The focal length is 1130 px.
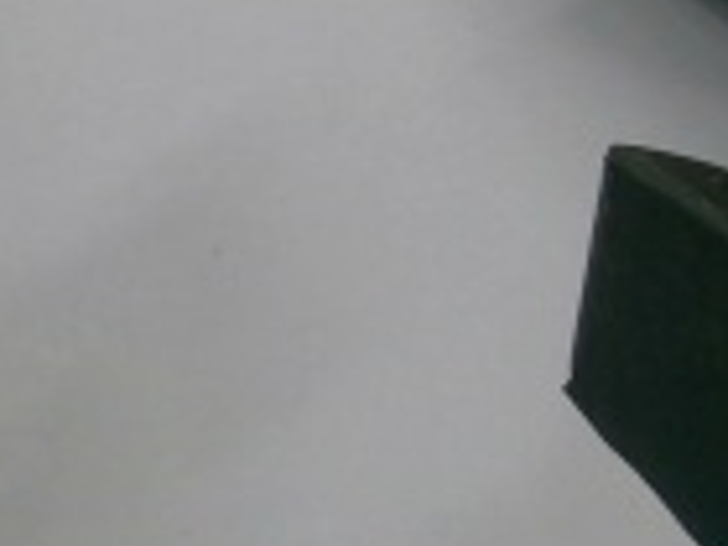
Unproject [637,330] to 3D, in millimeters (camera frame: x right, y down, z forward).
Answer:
(23, 5, 106)

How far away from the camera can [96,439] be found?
15.3 cm

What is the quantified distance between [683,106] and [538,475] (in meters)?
0.089

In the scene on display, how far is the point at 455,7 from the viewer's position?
0.219m

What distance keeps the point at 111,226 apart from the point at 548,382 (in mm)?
74

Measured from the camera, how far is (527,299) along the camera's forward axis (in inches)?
7.68

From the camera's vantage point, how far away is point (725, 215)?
0.319 feet

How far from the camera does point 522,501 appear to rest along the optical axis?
0.583 ft

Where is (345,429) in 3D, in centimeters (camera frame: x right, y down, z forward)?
(-0.3, 2.3, 17.0)

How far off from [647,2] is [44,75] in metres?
0.129

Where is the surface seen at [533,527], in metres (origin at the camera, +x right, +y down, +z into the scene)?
(0.024, 0.038, 0.176)

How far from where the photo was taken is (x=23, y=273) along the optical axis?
15.8 centimetres

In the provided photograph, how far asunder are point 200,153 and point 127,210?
1.7 centimetres

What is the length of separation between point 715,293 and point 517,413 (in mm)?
90

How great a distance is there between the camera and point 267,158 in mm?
185

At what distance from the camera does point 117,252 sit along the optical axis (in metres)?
0.166

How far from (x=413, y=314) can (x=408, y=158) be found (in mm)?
30

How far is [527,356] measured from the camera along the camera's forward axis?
7.47 inches
